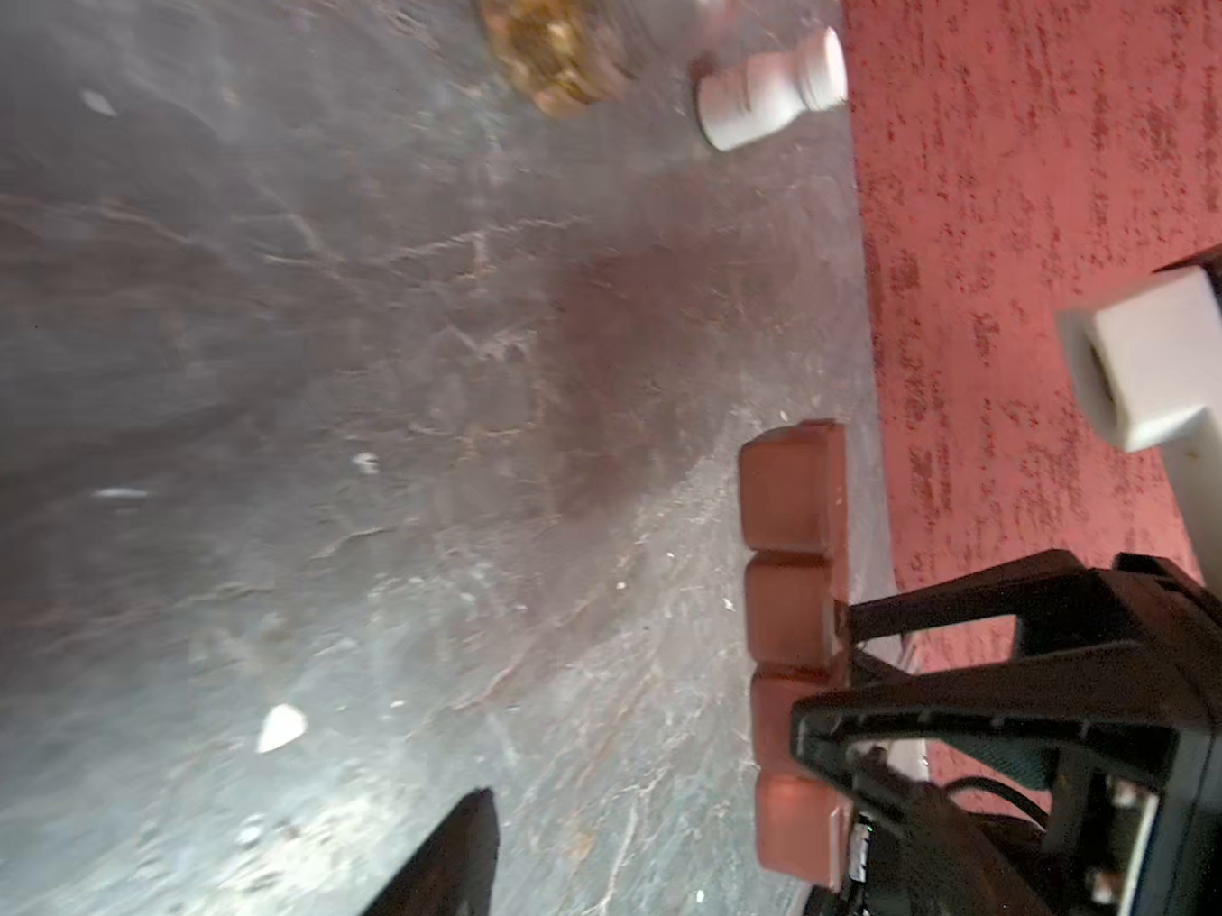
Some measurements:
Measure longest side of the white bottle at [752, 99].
77mm
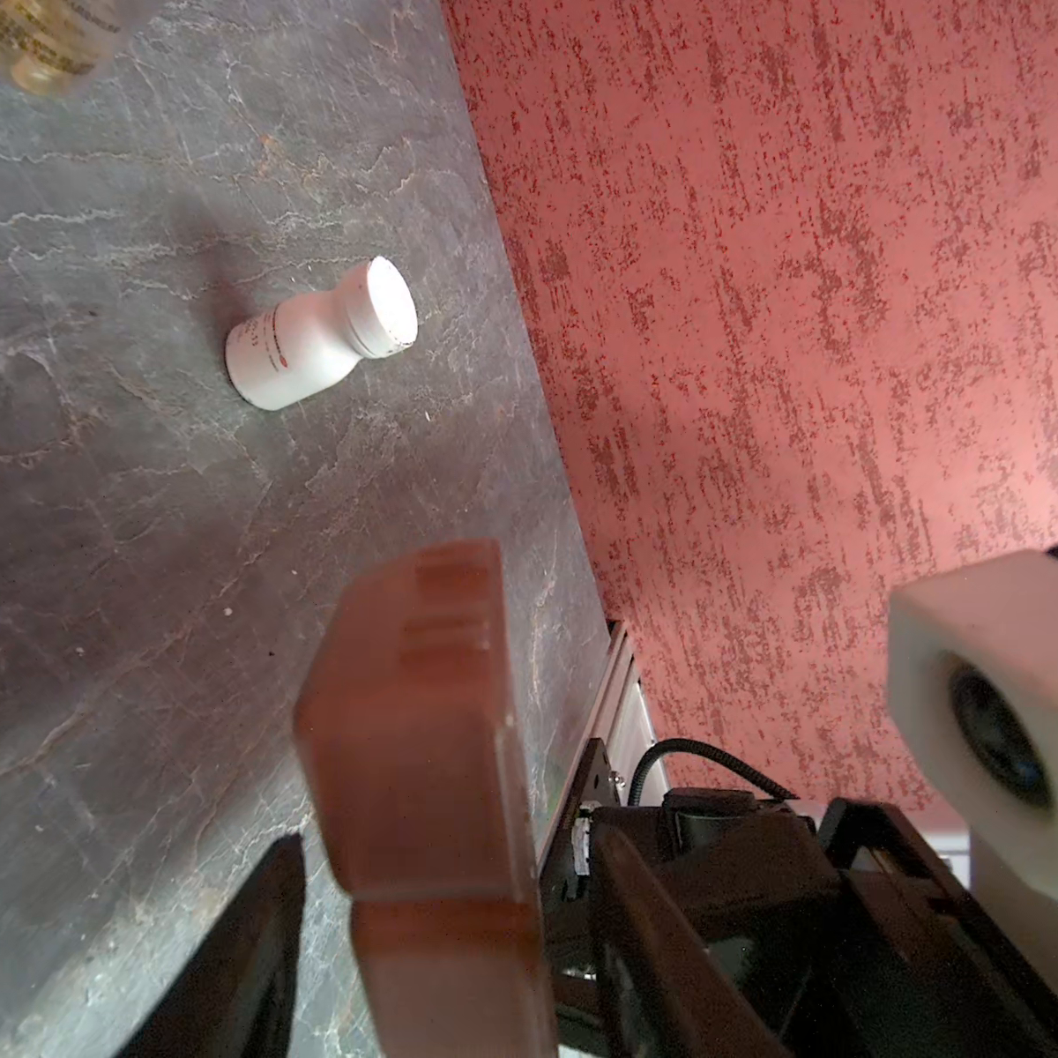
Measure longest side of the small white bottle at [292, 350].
77mm
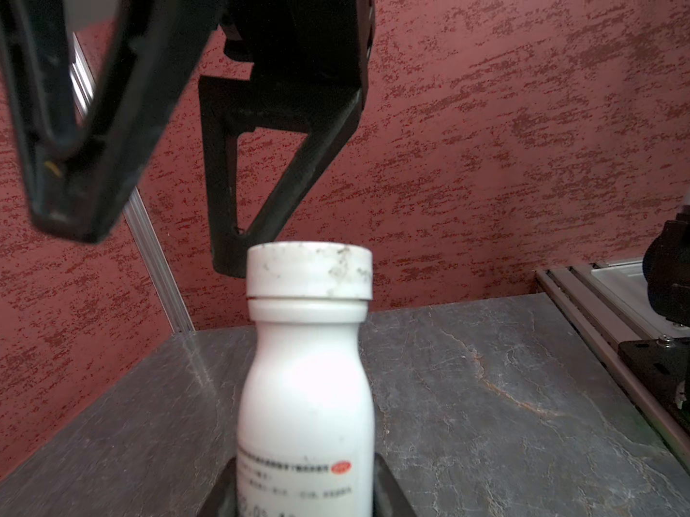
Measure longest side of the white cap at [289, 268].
29mm
